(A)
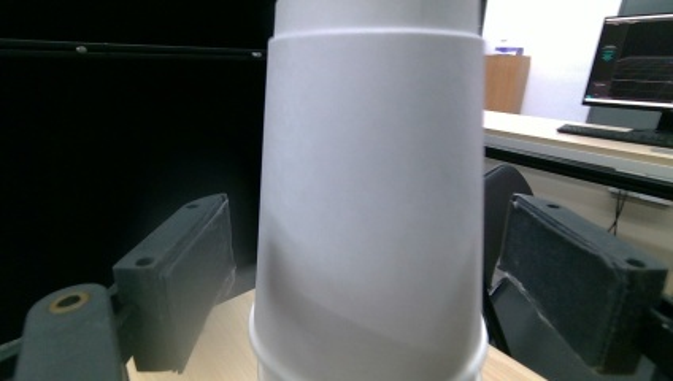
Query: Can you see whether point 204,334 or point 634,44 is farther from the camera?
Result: point 634,44
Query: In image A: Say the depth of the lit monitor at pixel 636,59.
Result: approximately 4.4 feet
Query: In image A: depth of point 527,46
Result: approximately 12.8 feet
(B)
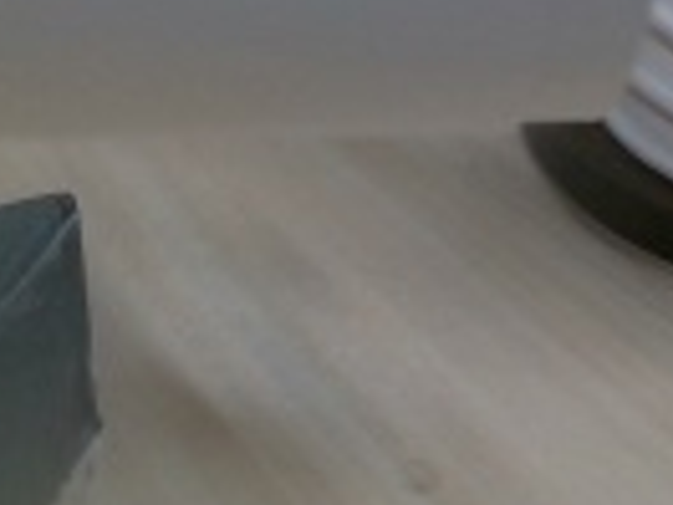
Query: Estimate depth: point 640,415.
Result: approximately 0.6 feet
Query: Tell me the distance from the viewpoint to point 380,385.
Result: approximately 0.6 feet
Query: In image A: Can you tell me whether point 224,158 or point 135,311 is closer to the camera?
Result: point 135,311
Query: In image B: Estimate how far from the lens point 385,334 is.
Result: approximately 0.6 feet
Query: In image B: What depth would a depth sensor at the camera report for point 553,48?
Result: approximately 0.3 feet
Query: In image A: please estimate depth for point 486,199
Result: approximately 2.6 feet
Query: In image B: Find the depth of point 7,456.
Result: approximately 0.3 feet
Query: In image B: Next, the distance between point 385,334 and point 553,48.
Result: approximately 0.3 feet
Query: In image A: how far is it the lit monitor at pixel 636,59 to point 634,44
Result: approximately 0.2 feet
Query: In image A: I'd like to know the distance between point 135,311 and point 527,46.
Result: approximately 15.6 feet
